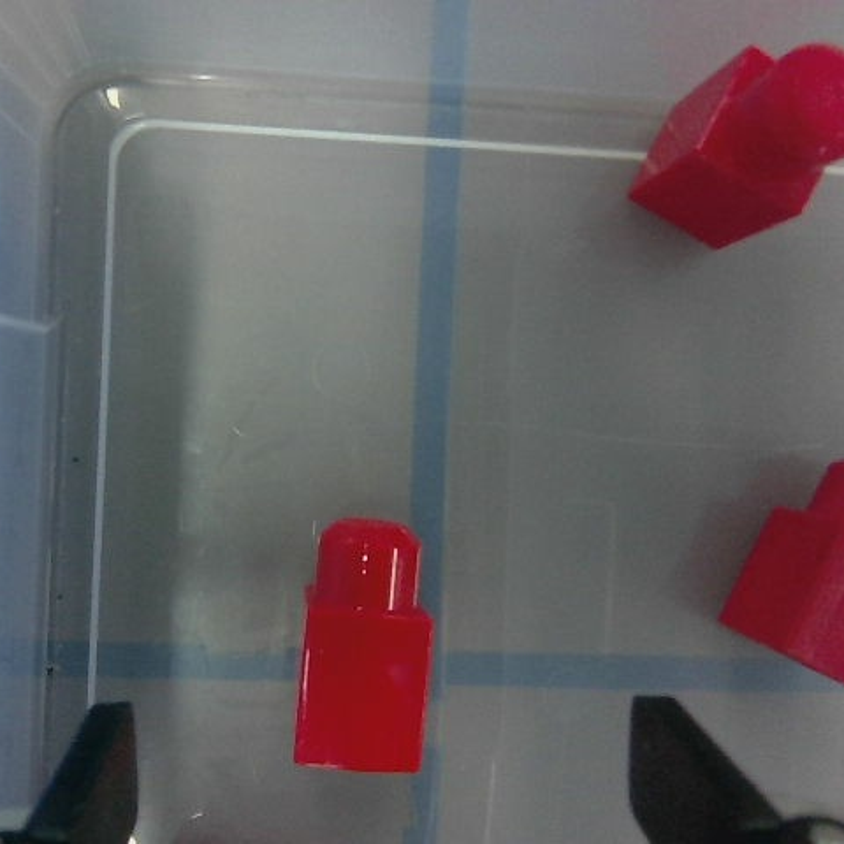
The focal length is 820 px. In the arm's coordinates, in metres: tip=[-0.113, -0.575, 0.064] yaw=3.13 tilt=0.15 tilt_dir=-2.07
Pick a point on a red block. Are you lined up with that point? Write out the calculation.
Red block: at (363, 656)
Going straight down, the gripper lands at: (359, 672)
Gap right in the image ≈ 0.001 m
Gap up in the image ≈ 0.003 m
Image right, in the arm's axes = (cos(yaw), sin(yaw)) = (cos(3.13), sin(3.13)) = (-1.000, 0.012)
Image up, in the arm's axes = (-sin(yaw), cos(yaw)) = (-0.012, -1.000)
Move = gap right × image right + gap up × image up = 0.001 × (-1.000, 0.012) + 0.003 × (-0.012, -1.000) = (-0.001, -0.003) m
New position = tip + move = (-0.113, -0.575) + (-0.001, -0.003) = (-0.114, -0.578) m
Length of the move = √((-0.001)² + (-0.003)²) = 0.003 m
Lined up (within 0.02 m)? 0.003 < 0.02, so yes
